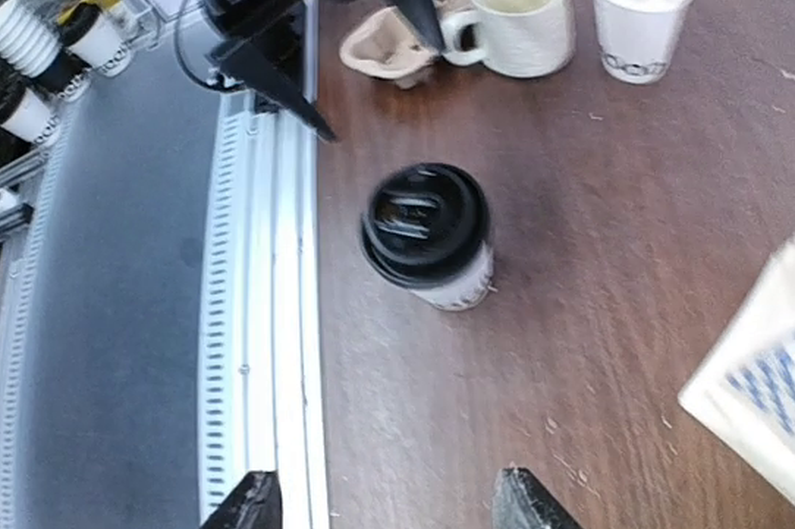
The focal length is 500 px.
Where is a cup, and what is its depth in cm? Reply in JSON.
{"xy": [521, 18], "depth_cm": 40.9}
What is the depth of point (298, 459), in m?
0.389
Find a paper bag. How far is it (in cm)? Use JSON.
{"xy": [764, 391], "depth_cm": 19.8}
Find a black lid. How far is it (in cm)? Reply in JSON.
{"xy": [426, 219], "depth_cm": 31.2}
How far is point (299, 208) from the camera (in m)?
0.496
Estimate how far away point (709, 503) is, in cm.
27.6
